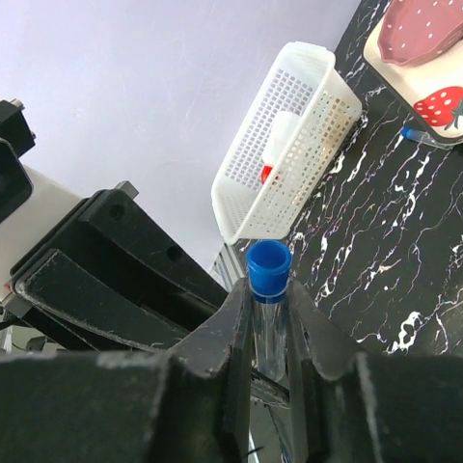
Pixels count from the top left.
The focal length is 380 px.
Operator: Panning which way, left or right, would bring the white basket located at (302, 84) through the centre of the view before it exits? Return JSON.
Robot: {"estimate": "right"}
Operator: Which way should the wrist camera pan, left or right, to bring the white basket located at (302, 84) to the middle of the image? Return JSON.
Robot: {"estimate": "right"}
